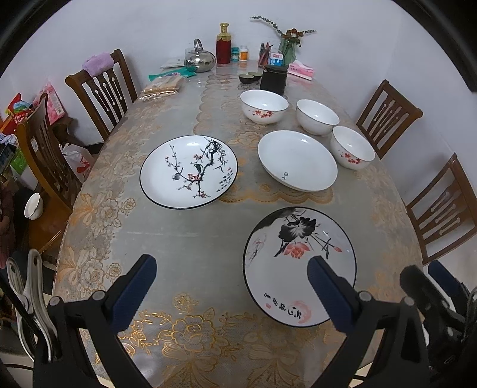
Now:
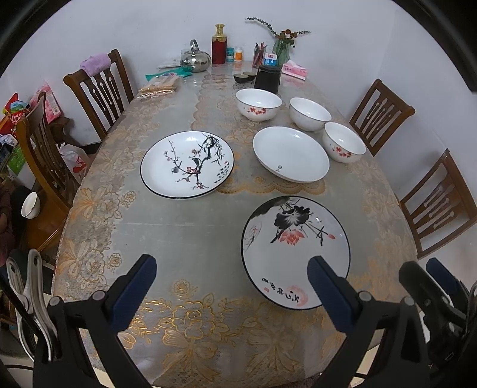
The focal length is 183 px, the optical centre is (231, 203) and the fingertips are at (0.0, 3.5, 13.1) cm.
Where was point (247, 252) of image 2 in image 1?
[249, 266]
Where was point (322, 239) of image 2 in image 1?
[327, 252]
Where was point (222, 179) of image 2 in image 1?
[225, 188]
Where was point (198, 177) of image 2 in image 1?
[200, 185]
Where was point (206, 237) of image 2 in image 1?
[209, 249]
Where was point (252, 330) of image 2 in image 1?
[253, 345]
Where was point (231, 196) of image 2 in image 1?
[234, 205]
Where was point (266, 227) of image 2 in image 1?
[271, 240]
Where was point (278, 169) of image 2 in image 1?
[284, 177]
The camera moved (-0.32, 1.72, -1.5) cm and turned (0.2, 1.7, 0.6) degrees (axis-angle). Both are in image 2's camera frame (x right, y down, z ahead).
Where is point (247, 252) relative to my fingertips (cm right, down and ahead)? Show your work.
Same point in image 1: (249, 266)
Lens distortion: too large to triangulate
Estimated depth ≈ 24.8 cm
Right of the camera = (x − centre x) × depth / focal length = (247 − 231) × 24.8 / 183 = 2.2 cm
Down from the camera = (y − centre y) × depth / focal length = (252 − 203) × 24.8 / 183 = 6.6 cm
From the fingertips = (right, down, depth) − fingertips = (2.2, 6.6, 24.8) − (0.0, 3.5, 13.1) = (2.2, 3.1, 11.7) cm
Is that point where the fingertips would close? no
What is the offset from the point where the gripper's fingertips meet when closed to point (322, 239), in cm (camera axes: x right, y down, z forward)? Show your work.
Same point in image 1: (327, 252)
Lens distortion: too large to triangulate
Estimated depth ≈ 27.8 cm
Right of the camera ≈ 15.4 cm
Down from the camera ≈ 6.0 cm
From the fingertips = (right, down, depth) − fingertips = (15.4, 6.0, 27.8) − (0.0, 3.5, 13.1) = (15.4, 2.5, 14.7) cm
Is that point where the fingertips would close? no
